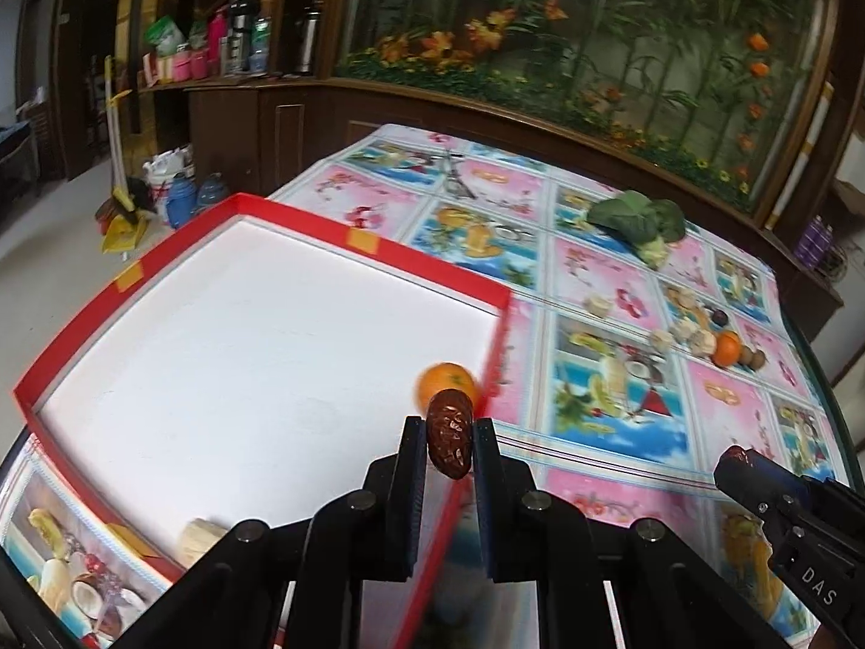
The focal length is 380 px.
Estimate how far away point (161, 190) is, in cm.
121.8
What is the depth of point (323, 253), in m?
0.283
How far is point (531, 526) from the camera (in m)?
0.069
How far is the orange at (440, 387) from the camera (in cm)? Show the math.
Actual size: about 3.4 cm
Endpoints: (414, 392), (477, 381)
Apparent size = sqrt((477 - 414)^2 + (392 - 381)^2) = 64 px
Distance from the camera = focal length * actual size / apparent size = 380 * 3.4 / 64 = 20.2 cm
